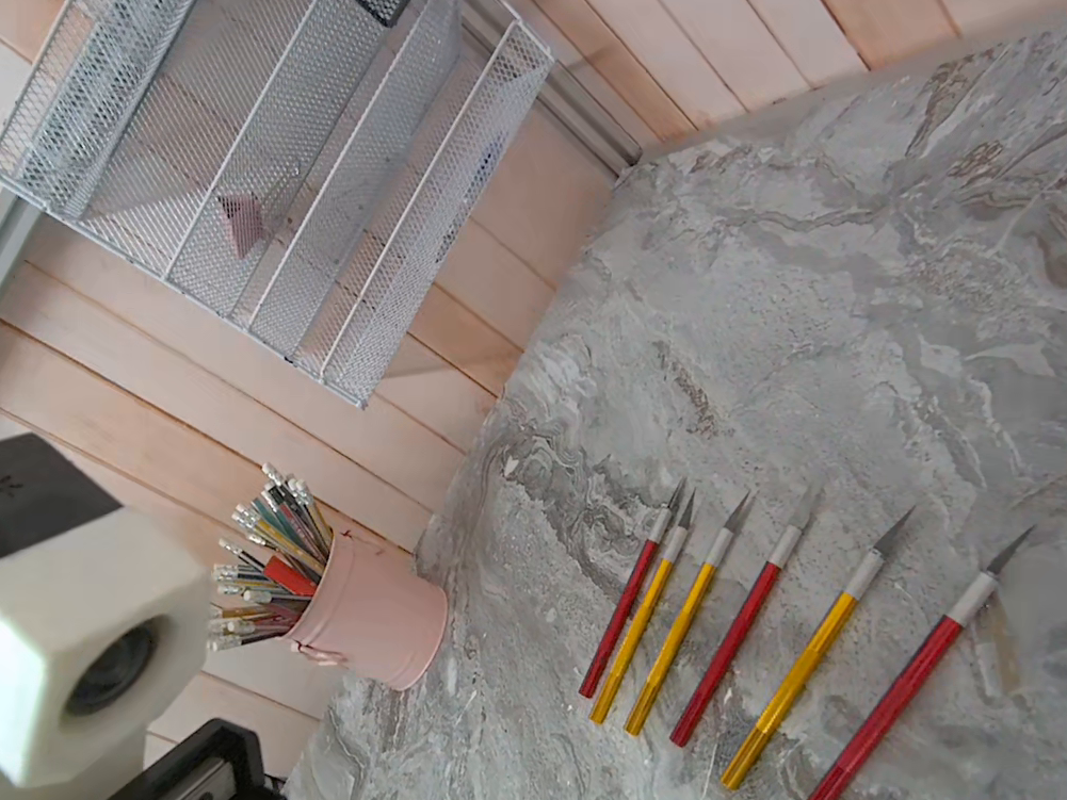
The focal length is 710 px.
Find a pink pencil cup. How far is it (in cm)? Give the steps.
Pixel: (373, 620)
Edge pixels: (318, 590), (437, 649)
Span in pixels = sqrt((437 - 318)**2 + (649 - 590)**2) = 133 px
Actual span ~ 11.3 cm
Distance from the camera = focal length * actual span / span in pixels = 710 * 11.3 / 133 = 60.3 cm
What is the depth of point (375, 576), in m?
0.574
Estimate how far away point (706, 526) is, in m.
0.407
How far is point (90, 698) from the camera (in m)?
0.108
